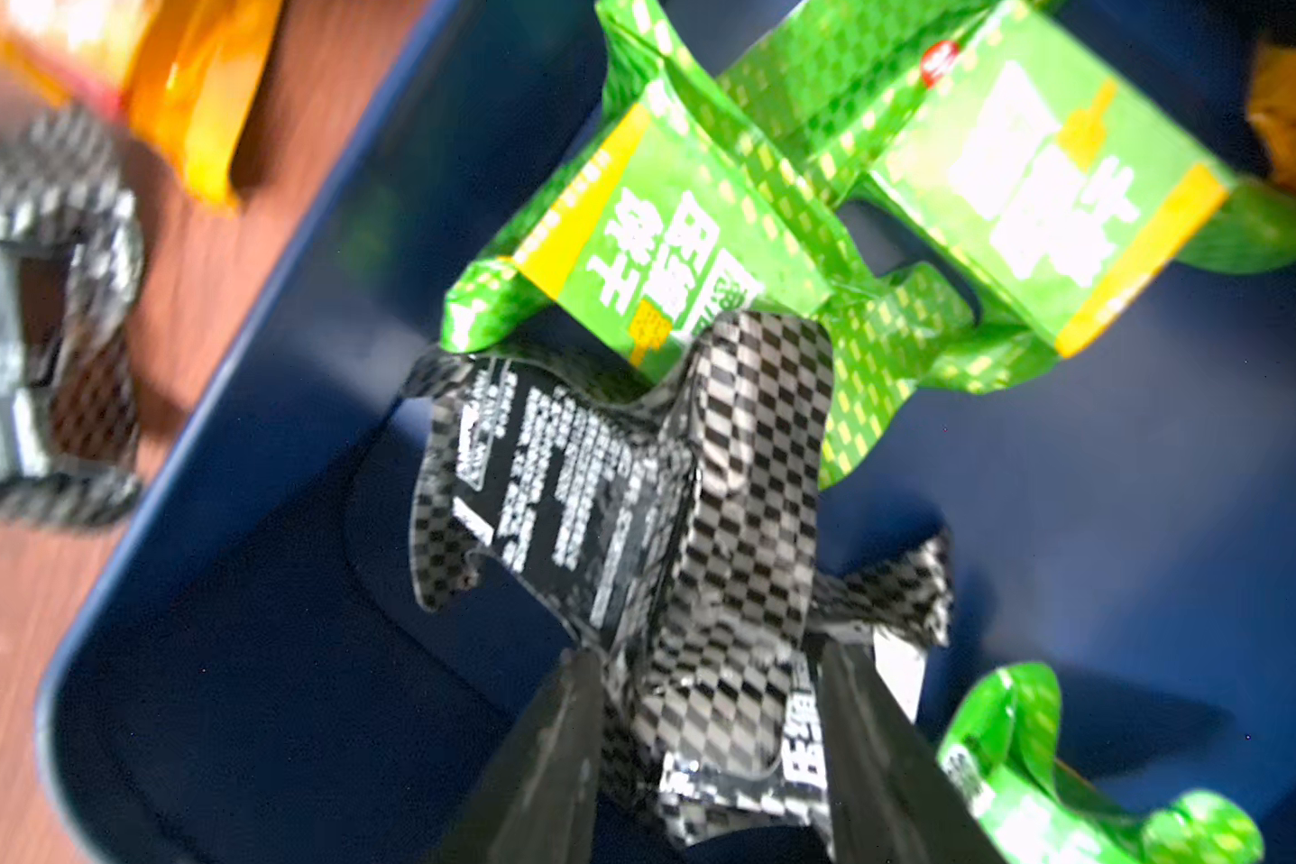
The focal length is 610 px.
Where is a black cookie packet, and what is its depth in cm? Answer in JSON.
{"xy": [647, 506], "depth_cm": 9.1}
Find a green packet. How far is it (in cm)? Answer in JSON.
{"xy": [1067, 837], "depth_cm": 11.5}
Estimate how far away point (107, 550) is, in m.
0.134
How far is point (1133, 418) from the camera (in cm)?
11.7
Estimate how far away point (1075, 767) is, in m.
0.129
